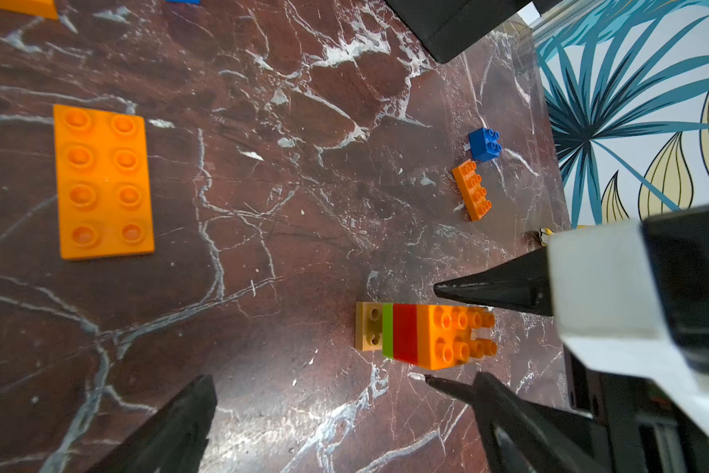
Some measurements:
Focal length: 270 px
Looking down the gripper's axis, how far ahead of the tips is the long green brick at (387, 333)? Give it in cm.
6.7 cm along the approach axis.
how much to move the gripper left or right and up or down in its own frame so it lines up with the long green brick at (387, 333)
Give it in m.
The sideways and vertical offset from the gripper's axis to the long green brick at (387, 333) is 0.030 m right and 0.046 m down.
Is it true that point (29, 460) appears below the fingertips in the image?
Yes.
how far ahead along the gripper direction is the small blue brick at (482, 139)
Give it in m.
0.288 m.
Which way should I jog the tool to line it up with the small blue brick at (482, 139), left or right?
Right, no doubt.
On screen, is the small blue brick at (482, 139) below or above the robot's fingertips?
The small blue brick at (482, 139) appears above the robot's fingertips in the frame.
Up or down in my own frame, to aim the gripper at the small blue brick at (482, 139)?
For pointing at the small blue brick at (482, 139), the required vertical shift in the gripper's frame is up.
